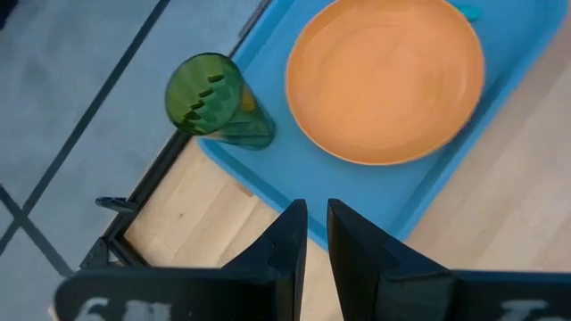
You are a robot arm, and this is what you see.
Which edge of the green cup, right or left as the camera sees it, should a person grab to hold it at the end farthest from the gripper?
=> left
Is it true that the plate at column 385, row 70 is anywhere but the left half of the image?
=> yes
